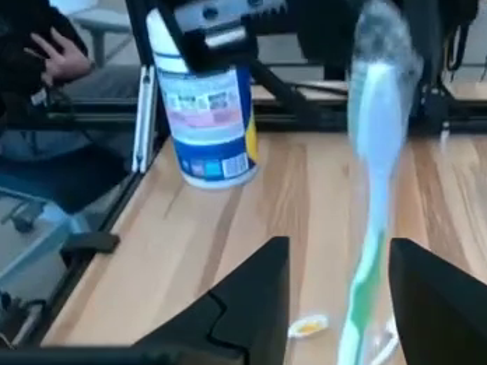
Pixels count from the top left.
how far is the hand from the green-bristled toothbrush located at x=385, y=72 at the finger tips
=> 0.054 meters from the fingertips.
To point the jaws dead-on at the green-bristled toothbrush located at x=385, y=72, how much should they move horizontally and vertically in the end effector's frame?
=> The gripper should go 0.014 meters right and 0.039 meters up.
